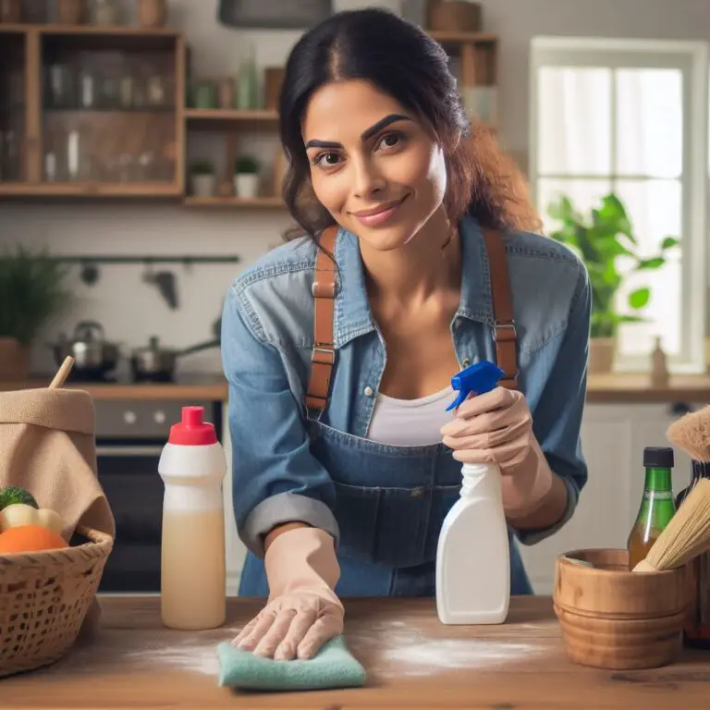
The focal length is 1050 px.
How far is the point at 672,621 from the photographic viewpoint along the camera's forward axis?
3.08ft

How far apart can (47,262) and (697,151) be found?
2.44 metres

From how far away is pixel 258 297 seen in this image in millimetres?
1342

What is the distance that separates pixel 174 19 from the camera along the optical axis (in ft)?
12.3

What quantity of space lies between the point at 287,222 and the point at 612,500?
151 cm

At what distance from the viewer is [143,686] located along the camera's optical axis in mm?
887

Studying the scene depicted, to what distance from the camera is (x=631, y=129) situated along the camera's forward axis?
156 inches

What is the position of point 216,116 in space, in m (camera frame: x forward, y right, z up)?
(3.60, -0.47, 0.82)

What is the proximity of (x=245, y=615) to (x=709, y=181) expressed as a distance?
3.29m

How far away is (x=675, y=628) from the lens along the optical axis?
946mm

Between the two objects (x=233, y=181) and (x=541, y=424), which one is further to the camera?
(x=233, y=181)

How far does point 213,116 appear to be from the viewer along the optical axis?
359 centimetres

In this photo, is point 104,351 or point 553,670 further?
point 104,351

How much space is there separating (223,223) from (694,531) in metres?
3.07

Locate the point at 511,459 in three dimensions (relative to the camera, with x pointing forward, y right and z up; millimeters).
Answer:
(1133, 170, -114)

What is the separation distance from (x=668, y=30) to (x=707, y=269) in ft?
2.92

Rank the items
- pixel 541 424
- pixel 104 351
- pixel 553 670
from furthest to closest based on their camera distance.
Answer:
pixel 104 351 → pixel 541 424 → pixel 553 670

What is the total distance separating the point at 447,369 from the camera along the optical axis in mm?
1402

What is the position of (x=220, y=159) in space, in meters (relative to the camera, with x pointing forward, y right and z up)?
(3.79, -0.49, 0.71)

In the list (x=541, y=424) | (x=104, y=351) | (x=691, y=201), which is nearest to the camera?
(x=541, y=424)

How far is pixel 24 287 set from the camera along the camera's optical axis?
363 cm

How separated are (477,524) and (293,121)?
22.9 inches

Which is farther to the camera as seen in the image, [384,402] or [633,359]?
[633,359]
